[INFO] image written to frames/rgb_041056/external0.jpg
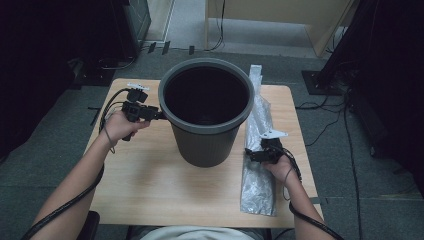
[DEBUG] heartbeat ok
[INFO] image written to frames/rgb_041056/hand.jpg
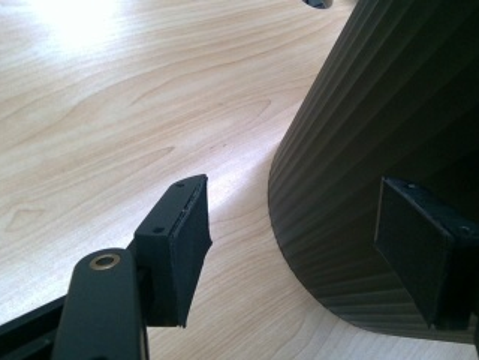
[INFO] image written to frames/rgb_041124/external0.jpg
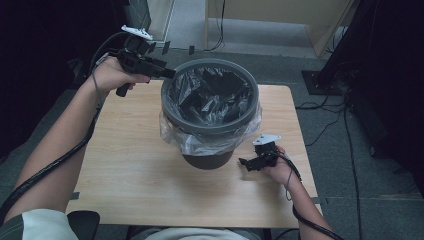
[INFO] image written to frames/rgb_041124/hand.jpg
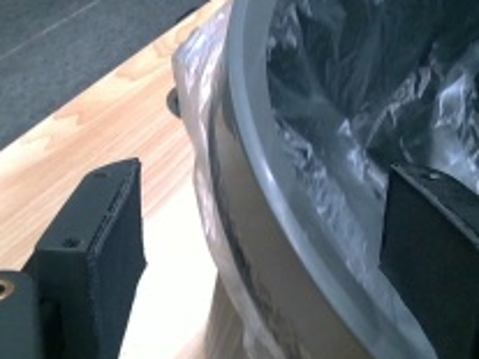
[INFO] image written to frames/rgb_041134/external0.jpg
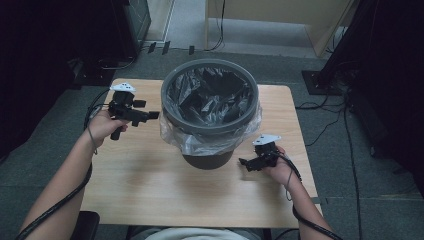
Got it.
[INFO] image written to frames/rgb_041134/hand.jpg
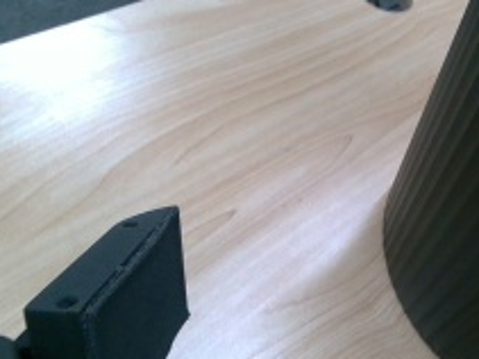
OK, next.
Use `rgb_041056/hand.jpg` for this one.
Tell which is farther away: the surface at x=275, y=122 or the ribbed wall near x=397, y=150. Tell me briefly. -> The surface at x=275, y=122 sits farther back.
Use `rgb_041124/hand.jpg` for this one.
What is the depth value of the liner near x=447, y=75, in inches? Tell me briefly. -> Its depth is about 10.4in.
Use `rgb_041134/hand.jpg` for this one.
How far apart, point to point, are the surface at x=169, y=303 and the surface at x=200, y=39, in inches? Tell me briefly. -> Estimated: 12.0in.
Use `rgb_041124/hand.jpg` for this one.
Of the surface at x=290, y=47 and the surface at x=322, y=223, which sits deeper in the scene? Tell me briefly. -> The surface at x=290, y=47 lies farther out.
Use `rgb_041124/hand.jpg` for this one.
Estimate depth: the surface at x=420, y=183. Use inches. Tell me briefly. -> I'd say 3.6in.
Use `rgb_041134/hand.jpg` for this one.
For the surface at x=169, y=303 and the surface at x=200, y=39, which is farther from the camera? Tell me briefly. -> Farther: the surface at x=200, y=39
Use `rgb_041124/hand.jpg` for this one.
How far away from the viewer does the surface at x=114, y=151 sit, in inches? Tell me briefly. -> The depth is 17.9in.
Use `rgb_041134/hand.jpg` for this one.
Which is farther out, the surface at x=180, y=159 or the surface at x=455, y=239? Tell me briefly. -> It would be the surface at x=180, y=159.
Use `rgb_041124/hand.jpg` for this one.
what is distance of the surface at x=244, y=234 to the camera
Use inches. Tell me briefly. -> It's 5.0in away.
